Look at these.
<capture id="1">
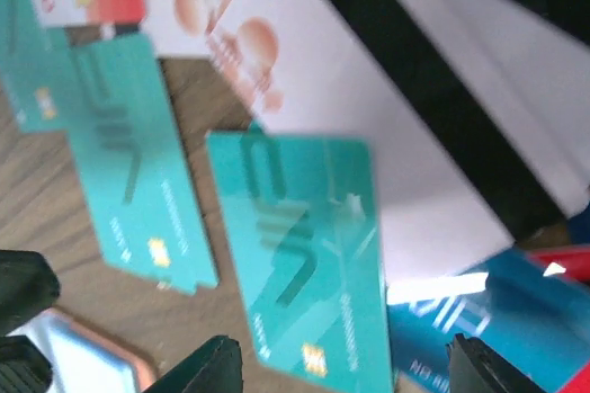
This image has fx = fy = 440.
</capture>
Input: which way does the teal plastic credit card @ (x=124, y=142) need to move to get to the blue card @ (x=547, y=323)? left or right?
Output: right
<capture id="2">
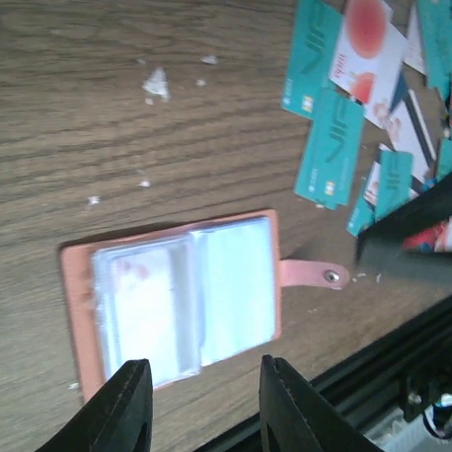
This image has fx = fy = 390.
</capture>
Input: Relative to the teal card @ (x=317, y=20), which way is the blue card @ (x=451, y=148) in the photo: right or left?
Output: right
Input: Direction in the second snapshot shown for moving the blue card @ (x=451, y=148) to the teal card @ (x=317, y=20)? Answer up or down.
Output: up
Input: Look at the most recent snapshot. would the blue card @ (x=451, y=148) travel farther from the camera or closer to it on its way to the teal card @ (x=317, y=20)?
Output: closer
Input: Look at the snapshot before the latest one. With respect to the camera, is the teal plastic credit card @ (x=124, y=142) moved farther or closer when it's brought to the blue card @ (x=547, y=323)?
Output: closer
